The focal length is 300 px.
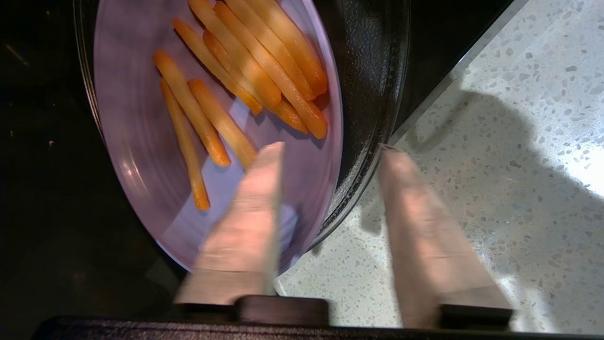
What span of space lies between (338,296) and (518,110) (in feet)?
0.61

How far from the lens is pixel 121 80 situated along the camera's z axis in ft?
0.55

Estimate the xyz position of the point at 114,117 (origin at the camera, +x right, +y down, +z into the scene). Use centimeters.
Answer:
(-10.9, -3.0, 17.3)

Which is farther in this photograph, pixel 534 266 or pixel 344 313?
pixel 344 313

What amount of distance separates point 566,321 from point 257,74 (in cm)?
20.8

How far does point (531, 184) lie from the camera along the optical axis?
0.506 ft

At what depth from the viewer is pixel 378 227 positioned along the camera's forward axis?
213 millimetres

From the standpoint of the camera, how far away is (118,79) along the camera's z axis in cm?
16.8

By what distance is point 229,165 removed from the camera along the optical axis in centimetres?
16.4

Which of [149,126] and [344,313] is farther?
[344,313]

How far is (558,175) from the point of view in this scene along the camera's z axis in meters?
0.15

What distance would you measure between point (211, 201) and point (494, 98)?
160 mm

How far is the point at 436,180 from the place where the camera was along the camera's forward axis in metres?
0.18

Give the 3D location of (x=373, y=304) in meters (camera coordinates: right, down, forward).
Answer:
(0.053, 0.103, 0.234)

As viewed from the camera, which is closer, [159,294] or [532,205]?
[532,205]

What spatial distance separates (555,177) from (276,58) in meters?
0.15

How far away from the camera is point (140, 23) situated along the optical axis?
158 mm
